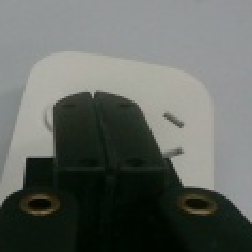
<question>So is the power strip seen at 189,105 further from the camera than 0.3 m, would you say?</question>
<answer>no</answer>
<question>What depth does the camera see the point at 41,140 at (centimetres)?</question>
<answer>15.4 cm</answer>
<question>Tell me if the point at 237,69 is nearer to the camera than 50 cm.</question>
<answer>yes</answer>
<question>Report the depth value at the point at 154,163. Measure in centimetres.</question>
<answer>8.4 cm</answer>
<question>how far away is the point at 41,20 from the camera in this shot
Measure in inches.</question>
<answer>9.0 in</answer>
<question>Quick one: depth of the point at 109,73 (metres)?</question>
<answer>0.176 m</answer>
